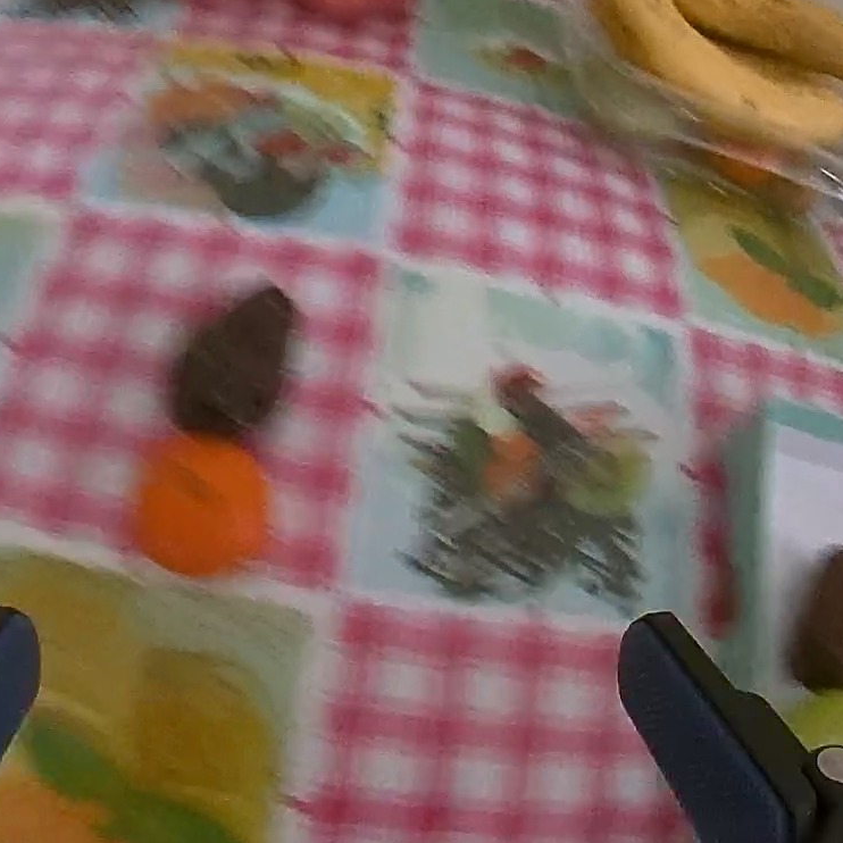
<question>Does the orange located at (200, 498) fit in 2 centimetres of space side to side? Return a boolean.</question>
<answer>false</answer>
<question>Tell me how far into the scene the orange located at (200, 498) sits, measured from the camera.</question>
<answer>Approximately 17.6 centimetres.</answer>
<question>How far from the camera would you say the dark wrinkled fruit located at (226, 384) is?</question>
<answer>The depth is 19.3 centimetres.</answer>
